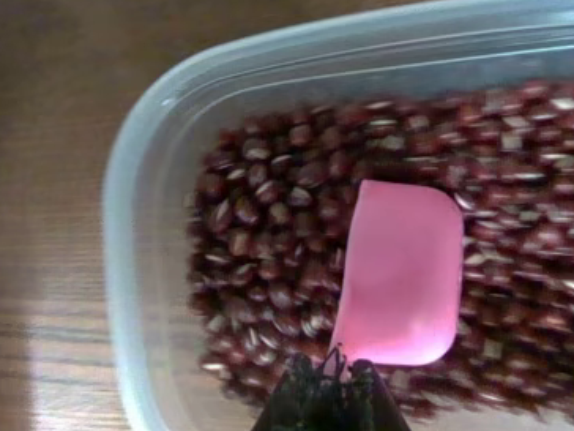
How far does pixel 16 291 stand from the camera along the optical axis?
242 mm

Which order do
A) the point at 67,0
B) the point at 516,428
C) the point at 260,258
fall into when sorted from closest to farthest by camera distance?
the point at 260,258 < the point at 516,428 < the point at 67,0

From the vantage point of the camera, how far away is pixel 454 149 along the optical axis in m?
0.132

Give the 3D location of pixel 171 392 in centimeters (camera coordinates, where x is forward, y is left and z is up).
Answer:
(21.7, 4.6, -7.2)

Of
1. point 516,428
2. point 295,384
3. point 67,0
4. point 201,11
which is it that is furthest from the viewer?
point 67,0

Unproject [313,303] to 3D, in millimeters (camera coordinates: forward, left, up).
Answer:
(142, -8, -24)

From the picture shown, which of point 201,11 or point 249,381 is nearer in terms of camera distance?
point 249,381

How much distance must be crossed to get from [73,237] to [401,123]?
15.7 cm

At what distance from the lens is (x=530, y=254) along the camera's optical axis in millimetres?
127

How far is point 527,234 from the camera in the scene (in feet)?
0.416

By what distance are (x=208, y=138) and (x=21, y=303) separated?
0.120 metres

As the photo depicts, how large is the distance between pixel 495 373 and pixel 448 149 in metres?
0.062

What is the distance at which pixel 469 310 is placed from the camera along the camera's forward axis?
0.440 feet

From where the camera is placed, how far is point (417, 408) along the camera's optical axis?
0.147 metres

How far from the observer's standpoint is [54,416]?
239 millimetres

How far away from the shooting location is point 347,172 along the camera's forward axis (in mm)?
136

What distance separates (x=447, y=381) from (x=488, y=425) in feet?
0.161

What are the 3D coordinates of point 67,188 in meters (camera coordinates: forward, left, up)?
(0.229, 0.093, 0.012)

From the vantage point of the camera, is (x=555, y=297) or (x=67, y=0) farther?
(x=67, y=0)

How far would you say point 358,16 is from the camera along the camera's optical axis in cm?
18.0

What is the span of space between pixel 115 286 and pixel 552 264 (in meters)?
0.170

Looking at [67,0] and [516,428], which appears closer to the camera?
[516,428]

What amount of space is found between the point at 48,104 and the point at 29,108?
10 millimetres
